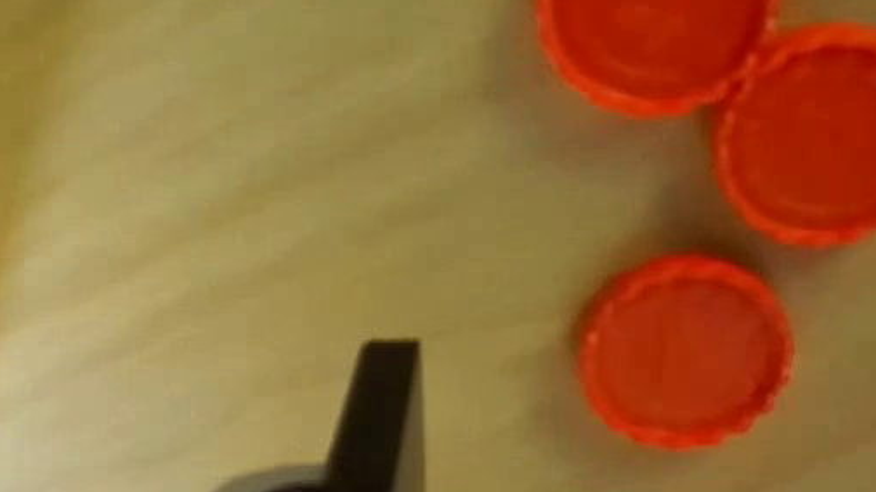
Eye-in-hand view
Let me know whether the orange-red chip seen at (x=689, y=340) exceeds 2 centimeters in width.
Yes
